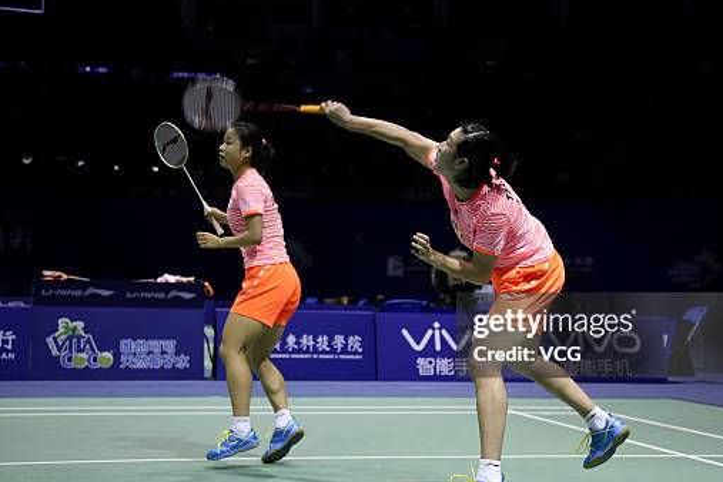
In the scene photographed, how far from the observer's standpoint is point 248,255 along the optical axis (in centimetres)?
611

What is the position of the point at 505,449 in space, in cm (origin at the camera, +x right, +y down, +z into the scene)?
(91, 132, 676)

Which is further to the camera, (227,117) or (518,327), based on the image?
(227,117)

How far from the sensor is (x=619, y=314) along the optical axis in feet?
55.5

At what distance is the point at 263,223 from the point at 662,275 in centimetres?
1850

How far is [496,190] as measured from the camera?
4694 millimetres

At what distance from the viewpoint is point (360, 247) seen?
83.8 ft

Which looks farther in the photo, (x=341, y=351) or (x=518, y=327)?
(x=341, y=351)

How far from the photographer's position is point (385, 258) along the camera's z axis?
25558 millimetres

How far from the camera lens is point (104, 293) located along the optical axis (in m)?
12.2

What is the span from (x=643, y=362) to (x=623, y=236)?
10.9 metres

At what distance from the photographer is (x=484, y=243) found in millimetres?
4625

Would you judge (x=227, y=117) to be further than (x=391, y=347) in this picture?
No

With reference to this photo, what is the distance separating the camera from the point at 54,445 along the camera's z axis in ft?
22.2

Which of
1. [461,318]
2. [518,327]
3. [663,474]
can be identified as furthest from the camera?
[461,318]

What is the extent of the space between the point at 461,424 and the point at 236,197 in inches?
126

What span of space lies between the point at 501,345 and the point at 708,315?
1273 cm

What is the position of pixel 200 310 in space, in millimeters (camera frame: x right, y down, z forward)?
(-1860, 798, 12399)

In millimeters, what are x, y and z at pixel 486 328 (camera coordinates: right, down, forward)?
(567, 397, 4837)

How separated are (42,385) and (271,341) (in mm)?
6105

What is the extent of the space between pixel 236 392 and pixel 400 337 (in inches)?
279

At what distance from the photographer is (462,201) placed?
4.71 meters

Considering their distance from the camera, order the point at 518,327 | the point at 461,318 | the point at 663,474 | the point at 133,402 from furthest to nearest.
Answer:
the point at 461,318, the point at 133,402, the point at 663,474, the point at 518,327
